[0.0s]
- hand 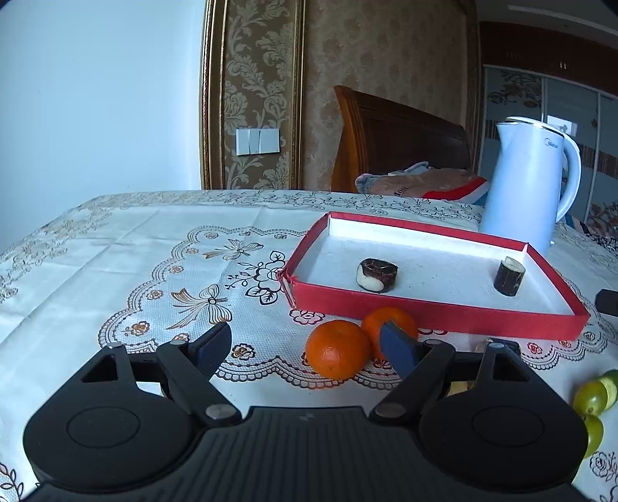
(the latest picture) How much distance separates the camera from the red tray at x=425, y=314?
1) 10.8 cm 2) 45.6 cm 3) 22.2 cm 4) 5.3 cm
3

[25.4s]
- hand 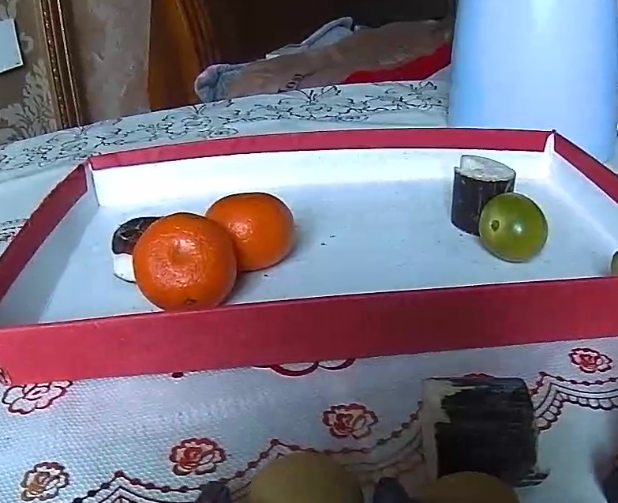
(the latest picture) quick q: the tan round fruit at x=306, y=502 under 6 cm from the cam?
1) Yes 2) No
2

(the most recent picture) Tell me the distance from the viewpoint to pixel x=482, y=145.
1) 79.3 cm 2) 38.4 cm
2

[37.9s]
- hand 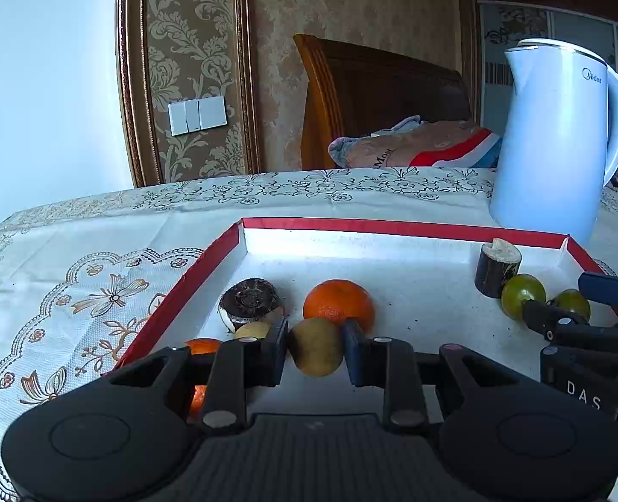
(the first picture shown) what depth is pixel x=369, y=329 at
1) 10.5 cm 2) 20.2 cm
2

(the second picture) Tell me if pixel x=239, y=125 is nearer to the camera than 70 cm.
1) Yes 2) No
1

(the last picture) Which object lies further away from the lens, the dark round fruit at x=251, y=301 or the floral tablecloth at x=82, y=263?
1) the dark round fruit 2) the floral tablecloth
2

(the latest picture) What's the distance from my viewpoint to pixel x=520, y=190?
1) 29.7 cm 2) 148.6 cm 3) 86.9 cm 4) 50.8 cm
1

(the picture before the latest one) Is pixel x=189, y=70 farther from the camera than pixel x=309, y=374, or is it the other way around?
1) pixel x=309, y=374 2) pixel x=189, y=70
2

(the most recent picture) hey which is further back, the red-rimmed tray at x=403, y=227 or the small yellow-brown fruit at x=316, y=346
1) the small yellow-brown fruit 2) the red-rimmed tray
2

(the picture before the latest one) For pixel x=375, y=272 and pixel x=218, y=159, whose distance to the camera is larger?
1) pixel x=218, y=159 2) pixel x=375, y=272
1

